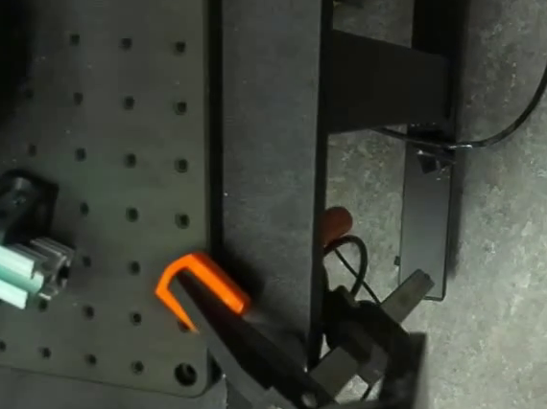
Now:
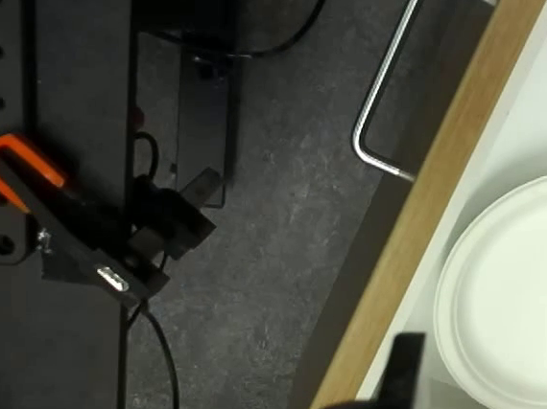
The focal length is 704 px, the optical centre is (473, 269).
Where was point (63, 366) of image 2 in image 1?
out of view
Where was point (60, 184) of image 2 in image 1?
[240, 309]
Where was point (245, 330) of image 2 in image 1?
out of view
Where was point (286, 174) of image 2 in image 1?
[507, 264]
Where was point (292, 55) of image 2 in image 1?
[513, 141]
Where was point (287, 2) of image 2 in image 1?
[509, 88]
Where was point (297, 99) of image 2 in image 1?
[519, 185]
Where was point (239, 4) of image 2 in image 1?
[462, 95]
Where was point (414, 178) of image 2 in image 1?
out of view
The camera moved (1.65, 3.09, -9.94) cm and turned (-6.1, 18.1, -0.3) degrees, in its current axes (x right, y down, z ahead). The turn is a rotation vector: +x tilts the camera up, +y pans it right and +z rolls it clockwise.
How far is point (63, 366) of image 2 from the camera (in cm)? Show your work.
Same point in image 1: out of view, so can't triangulate
Depth ~ 42.2 cm
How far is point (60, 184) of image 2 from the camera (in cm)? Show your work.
Same point in image 1: (240, 309)
Lens distortion: small
Corrected for the turn = (240, 309) rotated by (6.1, -18.1, 0.3) degrees = (-46, 232)
Disparity in x = -46 - 60 = -106 px
Pixels from centre = -46 - 473 = -519 px
Depth = (focal length * move right - pixels from centre * move ahead) / disparity = (704 * 1.65 - (-519) * (-9.94)) / (-106) = (1161.6 - 5158.86) / (-106) = -3997.26 / (-106) = 37.7 cm
